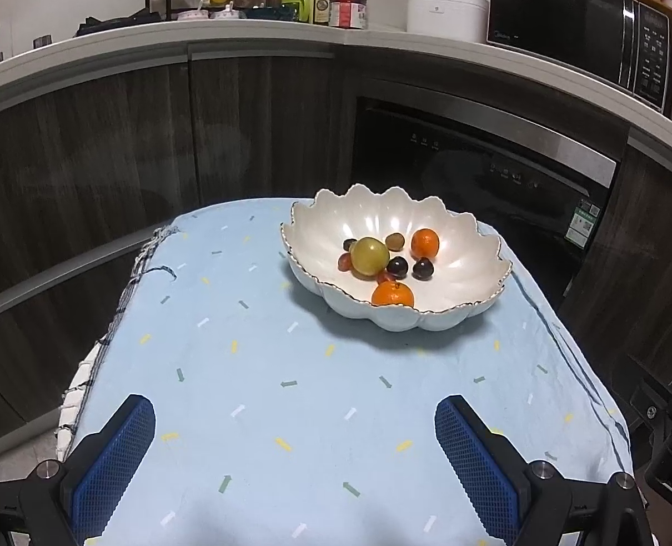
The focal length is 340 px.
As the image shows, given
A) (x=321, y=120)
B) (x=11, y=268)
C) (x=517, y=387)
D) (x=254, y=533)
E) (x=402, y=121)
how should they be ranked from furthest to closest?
(x=321, y=120) > (x=402, y=121) > (x=11, y=268) > (x=517, y=387) > (x=254, y=533)

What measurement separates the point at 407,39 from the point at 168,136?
500 millimetres

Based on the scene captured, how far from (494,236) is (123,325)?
47.2 cm

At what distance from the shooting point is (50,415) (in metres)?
0.547

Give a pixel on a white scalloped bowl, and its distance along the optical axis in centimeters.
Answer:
[465, 261], 45.6 centimeters

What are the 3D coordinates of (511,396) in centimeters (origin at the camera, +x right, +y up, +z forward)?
(18.4, -12.0, 30.1)

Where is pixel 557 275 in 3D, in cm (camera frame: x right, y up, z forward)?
(43.3, 0.5, 56.2)

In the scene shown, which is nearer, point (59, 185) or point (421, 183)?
point (59, 185)

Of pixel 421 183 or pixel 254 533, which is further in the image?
pixel 421 183

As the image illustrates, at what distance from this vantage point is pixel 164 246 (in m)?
0.446

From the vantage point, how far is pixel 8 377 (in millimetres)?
437

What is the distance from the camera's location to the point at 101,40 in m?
0.335

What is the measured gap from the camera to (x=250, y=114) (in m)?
0.629

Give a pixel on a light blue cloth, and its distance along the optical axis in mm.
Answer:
(299, 422), 264 mm

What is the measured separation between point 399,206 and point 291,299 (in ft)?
0.775

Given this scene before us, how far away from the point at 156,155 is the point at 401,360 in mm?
528

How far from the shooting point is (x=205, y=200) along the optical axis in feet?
2.149

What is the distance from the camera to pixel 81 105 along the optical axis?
0.381m

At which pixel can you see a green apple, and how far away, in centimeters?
(369, 254), 40.4 centimeters

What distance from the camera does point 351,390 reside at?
0.298 meters
